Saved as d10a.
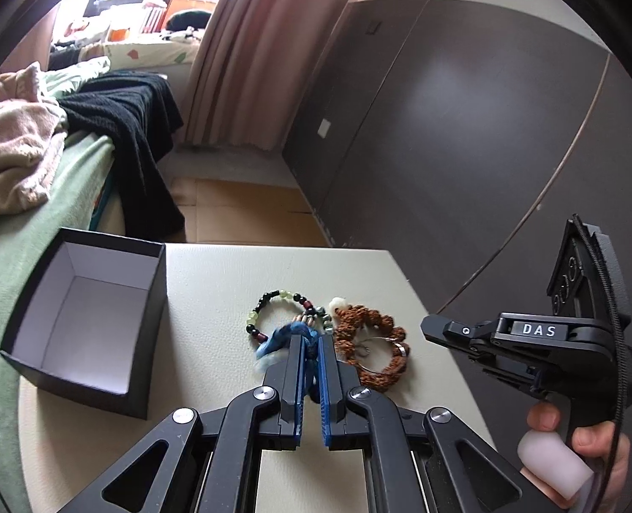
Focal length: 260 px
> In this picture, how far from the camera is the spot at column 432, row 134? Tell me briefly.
Around 674mm.
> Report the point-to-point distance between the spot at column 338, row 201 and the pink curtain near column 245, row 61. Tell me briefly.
Around 934mm, point to point.
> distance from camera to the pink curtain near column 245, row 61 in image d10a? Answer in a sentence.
I'd estimate 1062mm.
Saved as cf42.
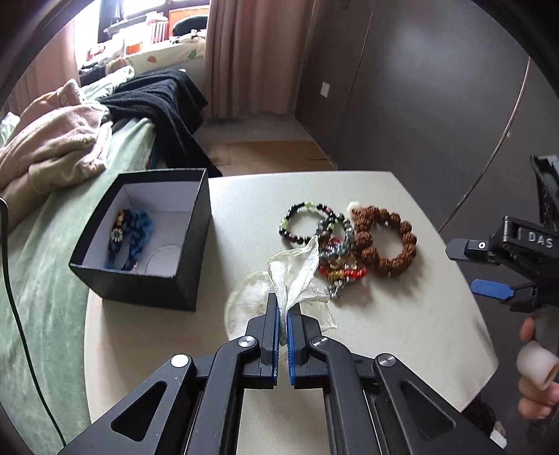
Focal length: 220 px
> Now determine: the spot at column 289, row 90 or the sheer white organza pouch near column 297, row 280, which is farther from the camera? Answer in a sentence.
It would be the spot at column 289, row 90.
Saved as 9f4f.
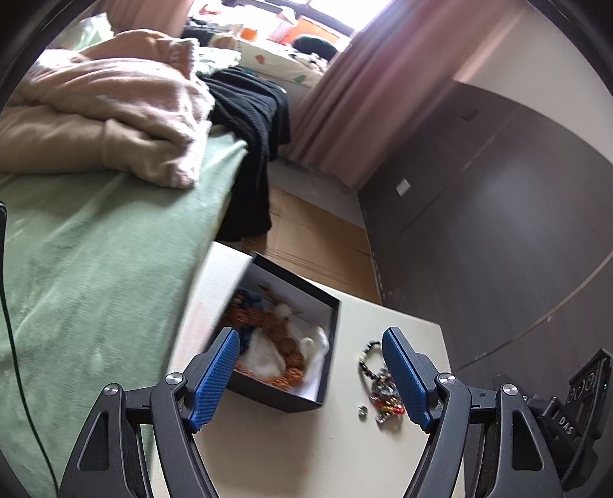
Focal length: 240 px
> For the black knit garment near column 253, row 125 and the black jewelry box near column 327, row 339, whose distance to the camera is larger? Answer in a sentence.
That's the black knit garment.
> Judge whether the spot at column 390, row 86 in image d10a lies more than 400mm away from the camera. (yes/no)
yes
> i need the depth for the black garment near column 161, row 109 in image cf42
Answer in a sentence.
It's about 451mm away.
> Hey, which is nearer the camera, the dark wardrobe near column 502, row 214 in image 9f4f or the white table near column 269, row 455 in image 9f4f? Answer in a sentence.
That would be the white table.
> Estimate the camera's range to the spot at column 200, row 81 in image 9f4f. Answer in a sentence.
The spot at column 200, row 81 in image 9f4f sits about 406mm away.
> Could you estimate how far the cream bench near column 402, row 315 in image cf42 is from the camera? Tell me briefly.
Roughly 180mm.
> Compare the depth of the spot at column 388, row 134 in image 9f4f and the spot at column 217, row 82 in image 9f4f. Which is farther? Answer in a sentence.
The spot at column 388, row 134 in image 9f4f is farther.
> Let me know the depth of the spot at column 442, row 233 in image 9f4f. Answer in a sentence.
It's about 903mm away.
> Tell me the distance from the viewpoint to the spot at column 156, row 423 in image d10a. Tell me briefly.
Around 123mm.
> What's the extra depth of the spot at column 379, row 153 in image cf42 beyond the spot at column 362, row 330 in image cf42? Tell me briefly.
by 597mm
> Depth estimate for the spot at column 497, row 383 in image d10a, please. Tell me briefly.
464mm, roughly.
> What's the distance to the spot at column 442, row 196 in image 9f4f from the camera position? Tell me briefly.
Estimated at 965mm.
